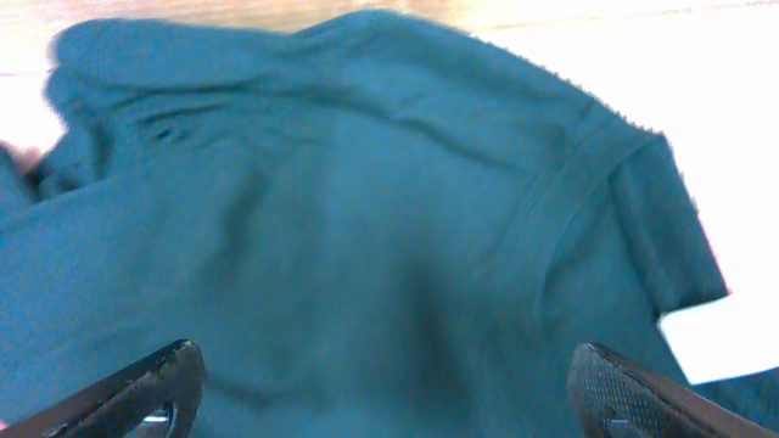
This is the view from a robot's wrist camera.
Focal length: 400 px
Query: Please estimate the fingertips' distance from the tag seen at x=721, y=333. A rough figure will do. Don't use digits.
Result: seventeen centimetres
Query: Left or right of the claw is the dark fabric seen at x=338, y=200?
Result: left
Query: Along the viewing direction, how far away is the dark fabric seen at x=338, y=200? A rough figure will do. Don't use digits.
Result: twenty-four centimetres
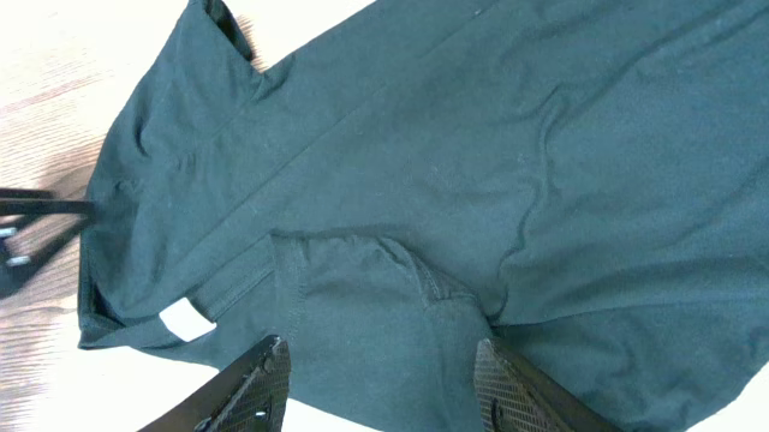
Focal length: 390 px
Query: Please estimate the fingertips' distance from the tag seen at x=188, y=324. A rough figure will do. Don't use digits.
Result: twenty-eight centimetres
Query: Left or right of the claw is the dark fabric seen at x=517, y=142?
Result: right
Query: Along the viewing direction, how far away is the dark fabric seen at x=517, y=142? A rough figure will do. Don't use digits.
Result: twenty-nine centimetres
